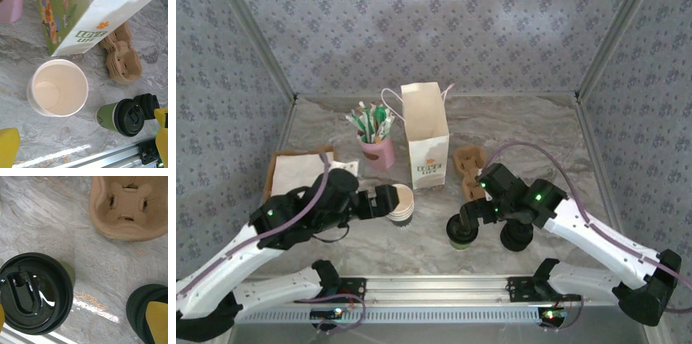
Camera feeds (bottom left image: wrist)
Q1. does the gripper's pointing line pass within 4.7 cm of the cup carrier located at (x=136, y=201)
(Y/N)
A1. N.

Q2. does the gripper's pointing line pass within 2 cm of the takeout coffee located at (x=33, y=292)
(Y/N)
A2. N.

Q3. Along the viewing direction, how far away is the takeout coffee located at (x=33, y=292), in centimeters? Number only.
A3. 13.9

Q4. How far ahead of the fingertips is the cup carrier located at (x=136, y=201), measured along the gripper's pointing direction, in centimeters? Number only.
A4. 15.0

